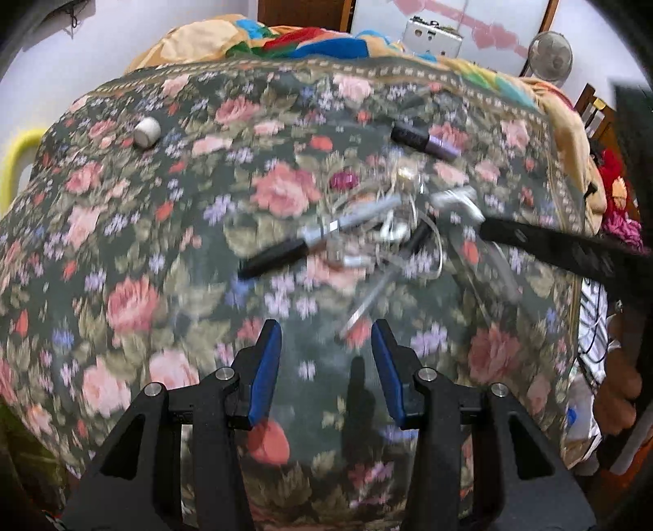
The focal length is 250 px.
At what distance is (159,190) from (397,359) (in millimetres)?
240

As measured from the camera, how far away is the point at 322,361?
137 mm

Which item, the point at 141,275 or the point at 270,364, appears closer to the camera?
the point at 270,364

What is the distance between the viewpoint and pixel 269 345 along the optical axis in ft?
0.311

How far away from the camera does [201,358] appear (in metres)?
0.128

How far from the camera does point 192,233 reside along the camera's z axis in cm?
17.0

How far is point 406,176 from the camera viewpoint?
212 millimetres

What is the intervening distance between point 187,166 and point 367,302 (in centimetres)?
21.6

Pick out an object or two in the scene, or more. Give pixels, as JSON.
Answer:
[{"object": "wooden chair", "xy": [596, 110]}, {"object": "fan", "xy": [549, 55]}]

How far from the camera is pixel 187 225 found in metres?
0.174

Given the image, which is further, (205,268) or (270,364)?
(205,268)

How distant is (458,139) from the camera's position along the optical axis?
25.9cm

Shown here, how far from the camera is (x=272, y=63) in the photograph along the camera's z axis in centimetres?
27.7

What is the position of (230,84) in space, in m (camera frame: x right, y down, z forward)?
(-0.129, -0.240, 0.255)

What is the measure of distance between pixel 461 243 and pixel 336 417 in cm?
16.6

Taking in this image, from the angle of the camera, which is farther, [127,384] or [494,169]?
[494,169]

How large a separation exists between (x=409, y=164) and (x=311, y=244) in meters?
0.132

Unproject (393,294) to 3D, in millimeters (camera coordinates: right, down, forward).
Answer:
(44, 21, 163)
